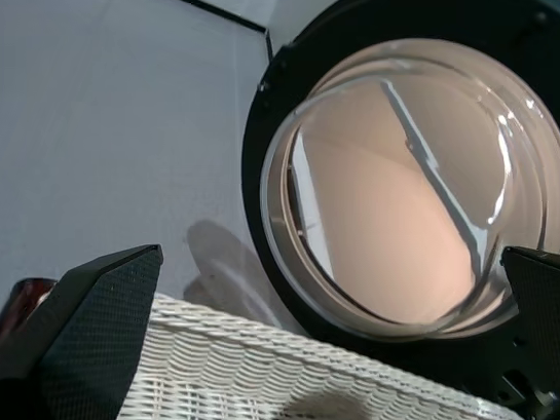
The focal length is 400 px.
Which is closer to where the photo was taken from, point (96, 165) or point (501, 61)?

Point (501, 61).

Please tell me whether point (496, 104) or point (111, 338) is farther from the camera.

Point (496, 104).

please estimate depth for point (240, 389)
(in cm)

~27.7 cm.

Roughly how far is point (111, 338) from point (240, 389) in the actual scene? (in cm)

~21.8 cm.

From the camera's point of view, which is nearer: point (336, 31) or point (90, 252)?

Point (336, 31).

